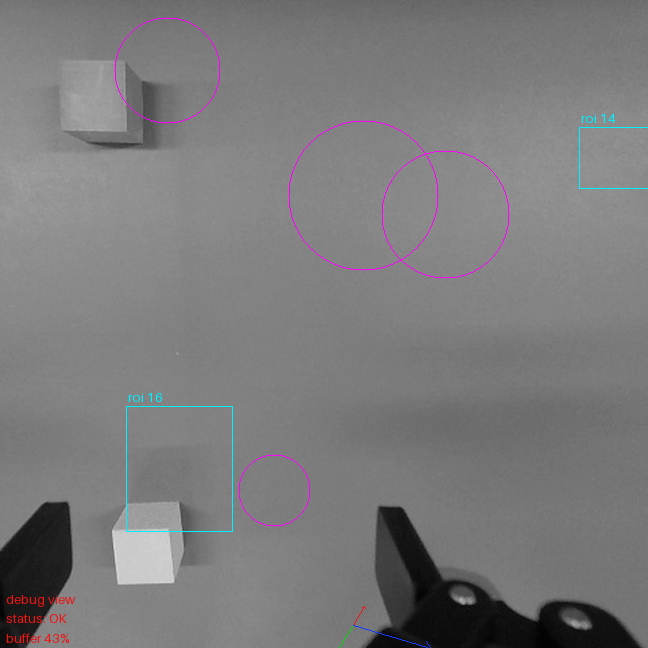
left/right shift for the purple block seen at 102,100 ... 5.0 inches left
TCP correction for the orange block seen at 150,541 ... 4.0 inches left, 8.1 inches down
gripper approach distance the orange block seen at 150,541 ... 14.0 inches
